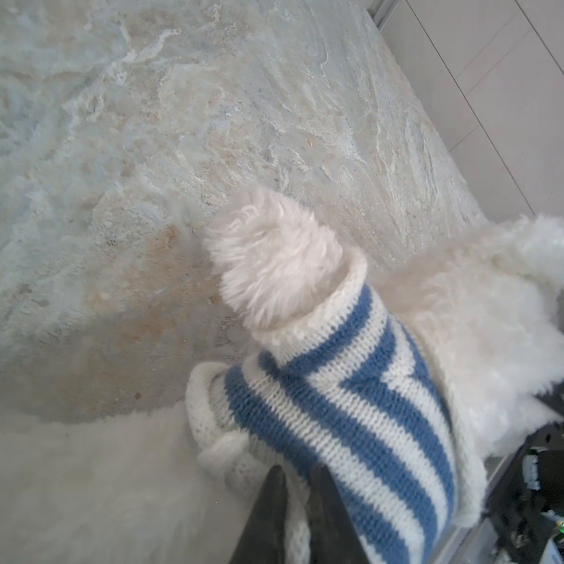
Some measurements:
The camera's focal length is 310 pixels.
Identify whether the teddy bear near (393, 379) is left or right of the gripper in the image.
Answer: Confirmed: right.
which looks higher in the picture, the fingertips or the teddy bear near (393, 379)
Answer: In the picture, the teddy bear near (393, 379) appears higher than the fingertips.
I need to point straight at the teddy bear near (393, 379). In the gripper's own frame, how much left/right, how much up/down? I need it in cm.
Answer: Move the gripper 3 cm right and 2 cm up.
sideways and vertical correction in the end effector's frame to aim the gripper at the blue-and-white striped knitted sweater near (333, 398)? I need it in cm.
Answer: Shift 1 cm right and 2 cm up.
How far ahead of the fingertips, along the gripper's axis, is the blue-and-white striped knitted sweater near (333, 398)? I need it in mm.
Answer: About 11 mm.
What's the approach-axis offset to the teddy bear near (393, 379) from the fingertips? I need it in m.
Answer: Around 0.02 m forward.
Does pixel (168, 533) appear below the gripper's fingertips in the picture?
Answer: Yes.
